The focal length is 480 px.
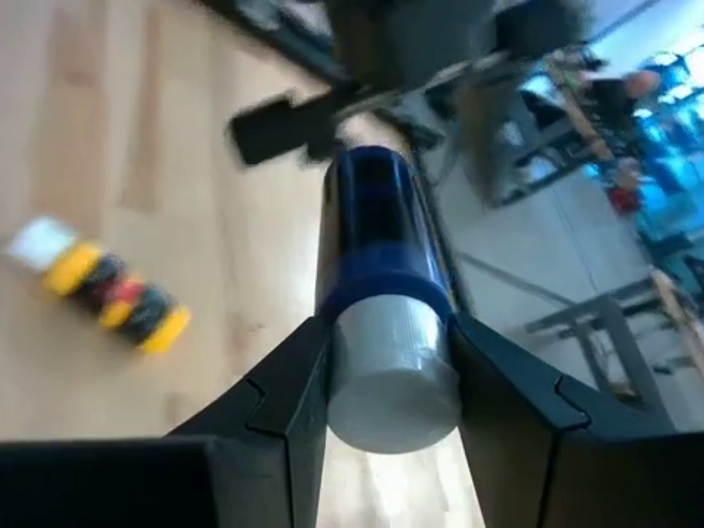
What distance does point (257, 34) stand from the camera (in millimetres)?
553

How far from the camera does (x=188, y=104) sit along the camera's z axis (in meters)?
0.427

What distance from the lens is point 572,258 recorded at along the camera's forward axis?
4.425m

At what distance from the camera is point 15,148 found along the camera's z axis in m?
0.296

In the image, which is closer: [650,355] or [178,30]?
[178,30]

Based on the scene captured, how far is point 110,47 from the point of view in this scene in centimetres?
38.8

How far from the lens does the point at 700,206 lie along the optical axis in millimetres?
3896

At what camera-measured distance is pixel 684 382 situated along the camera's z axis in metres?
3.023

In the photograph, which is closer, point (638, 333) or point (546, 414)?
point (546, 414)

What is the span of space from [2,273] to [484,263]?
2.958m

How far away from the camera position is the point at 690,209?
3941mm

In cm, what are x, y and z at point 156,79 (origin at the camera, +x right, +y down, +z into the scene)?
(-16.8, -15.8, 41.0)

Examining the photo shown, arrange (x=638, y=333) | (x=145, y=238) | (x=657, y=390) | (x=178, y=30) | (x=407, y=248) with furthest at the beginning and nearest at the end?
(x=638, y=333) > (x=657, y=390) > (x=178, y=30) > (x=145, y=238) > (x=407, y=248)

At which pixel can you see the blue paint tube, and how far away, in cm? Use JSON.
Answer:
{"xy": [385, 279], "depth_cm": 10.5}

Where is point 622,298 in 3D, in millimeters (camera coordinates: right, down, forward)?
(1677, 213, 2958)

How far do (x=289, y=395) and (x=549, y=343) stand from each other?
347.8 cm

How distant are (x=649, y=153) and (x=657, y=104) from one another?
39.6 centimetres

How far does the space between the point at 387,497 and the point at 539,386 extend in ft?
1.221
